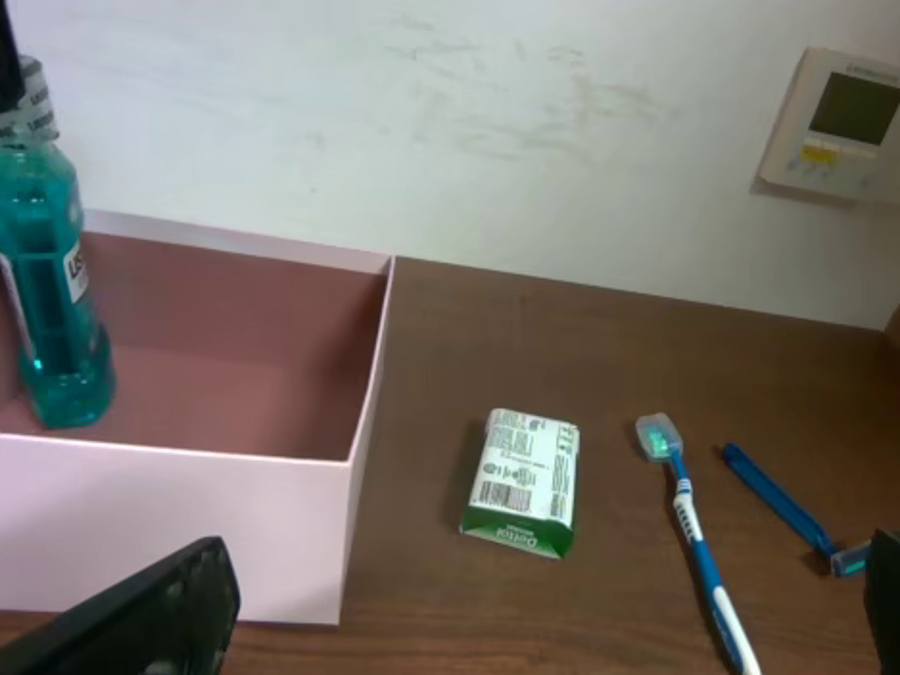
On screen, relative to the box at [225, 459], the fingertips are lower.
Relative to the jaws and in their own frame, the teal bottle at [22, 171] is 220 mm left, 28 mm up and 197 mm forward.
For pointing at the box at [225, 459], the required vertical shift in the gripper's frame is down.
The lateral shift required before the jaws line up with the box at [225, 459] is 104 mm left.
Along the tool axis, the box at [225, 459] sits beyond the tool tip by 101 mm.
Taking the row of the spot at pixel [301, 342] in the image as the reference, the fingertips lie below it.
